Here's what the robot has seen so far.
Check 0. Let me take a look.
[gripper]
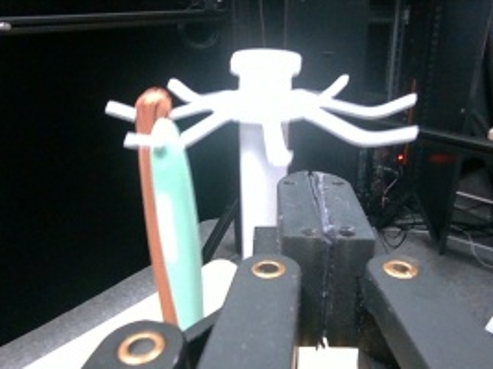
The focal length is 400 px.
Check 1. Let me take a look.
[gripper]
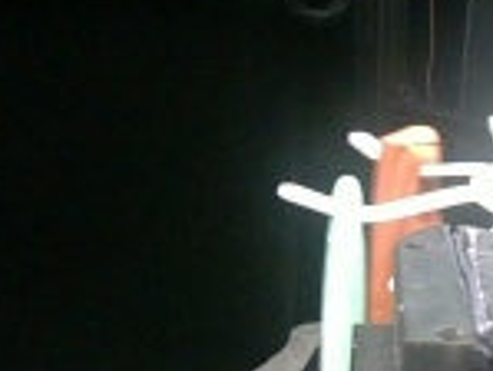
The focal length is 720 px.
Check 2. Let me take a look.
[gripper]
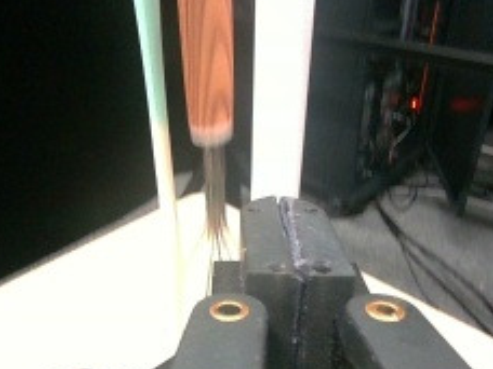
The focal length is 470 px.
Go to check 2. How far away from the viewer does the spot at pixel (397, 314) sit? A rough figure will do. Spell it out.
Seven centimetres.
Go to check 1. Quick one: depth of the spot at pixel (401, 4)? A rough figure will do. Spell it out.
One hundred forty-six centimetres.
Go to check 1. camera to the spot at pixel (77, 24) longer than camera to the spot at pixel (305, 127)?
No.
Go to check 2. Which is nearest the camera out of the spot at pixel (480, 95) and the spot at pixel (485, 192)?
The spot at pixel (480, 95).
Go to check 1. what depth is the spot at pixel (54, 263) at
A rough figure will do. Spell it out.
One hundred thirty-three centimetres.
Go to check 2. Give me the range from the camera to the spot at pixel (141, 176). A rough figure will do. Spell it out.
One hundred sixty-four centimetres.
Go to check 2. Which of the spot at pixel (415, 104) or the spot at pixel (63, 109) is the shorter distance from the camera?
The spot at pixel (63, 109).
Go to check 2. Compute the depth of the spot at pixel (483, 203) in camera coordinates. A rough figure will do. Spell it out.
One hundred ninety centimetres.
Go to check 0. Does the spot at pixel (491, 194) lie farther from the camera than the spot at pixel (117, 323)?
Yes.
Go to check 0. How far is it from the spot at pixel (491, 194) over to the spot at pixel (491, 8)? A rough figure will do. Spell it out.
One hundred four centimetres.
